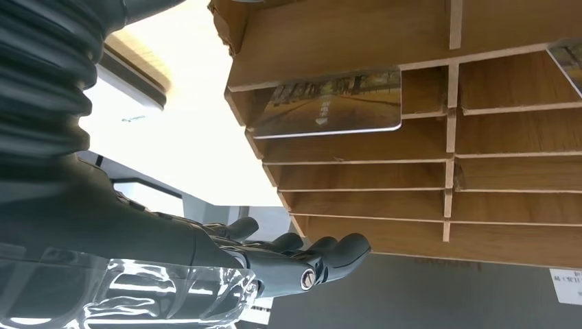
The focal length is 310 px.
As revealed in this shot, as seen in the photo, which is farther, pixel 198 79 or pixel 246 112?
pixel 198 79

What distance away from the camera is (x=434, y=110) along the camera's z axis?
5.54 inches

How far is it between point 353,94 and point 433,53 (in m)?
0.036

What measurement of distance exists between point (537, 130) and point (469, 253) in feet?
0.313

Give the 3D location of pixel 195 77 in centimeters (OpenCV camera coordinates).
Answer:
(-9.3, -8.4, 29.6)

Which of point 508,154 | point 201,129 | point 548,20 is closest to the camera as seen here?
point 548,20

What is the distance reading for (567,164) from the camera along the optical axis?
0.511ft

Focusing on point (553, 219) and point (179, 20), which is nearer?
point (553, 219)

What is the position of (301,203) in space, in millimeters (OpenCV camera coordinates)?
(7, 30, 230)

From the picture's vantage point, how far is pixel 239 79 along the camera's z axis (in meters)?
0.162

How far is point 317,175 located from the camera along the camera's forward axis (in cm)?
20.7

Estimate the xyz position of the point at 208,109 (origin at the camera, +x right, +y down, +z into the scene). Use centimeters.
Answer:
(-9.6, -6.3, 35.0)

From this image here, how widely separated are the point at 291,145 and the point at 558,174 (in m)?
0.143

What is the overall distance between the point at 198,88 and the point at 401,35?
232mm

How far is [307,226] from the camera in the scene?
24.9 centimetres

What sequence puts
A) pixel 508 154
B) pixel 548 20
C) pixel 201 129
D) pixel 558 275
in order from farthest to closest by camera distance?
1. pixel 201 129
2. pixel 558 275
3. pixel 508 154
4. pixel 548 20

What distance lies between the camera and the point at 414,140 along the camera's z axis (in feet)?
0.543

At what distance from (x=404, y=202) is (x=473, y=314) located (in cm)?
17.1

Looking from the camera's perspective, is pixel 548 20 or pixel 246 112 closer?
pixel 548 20

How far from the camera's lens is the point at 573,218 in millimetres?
167

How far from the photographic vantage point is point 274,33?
0.555 feet

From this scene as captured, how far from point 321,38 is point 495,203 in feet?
0.467

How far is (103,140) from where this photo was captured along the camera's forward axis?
1.582 feet
